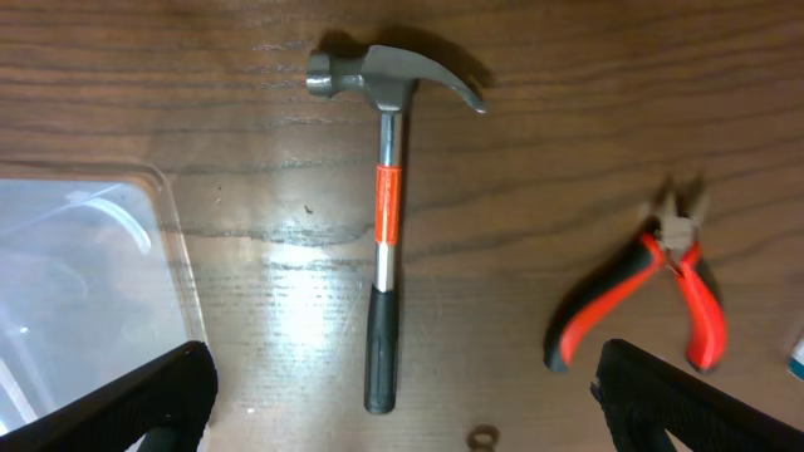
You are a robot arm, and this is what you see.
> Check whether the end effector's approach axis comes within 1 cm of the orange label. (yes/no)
no
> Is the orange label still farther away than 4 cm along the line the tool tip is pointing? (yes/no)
yes
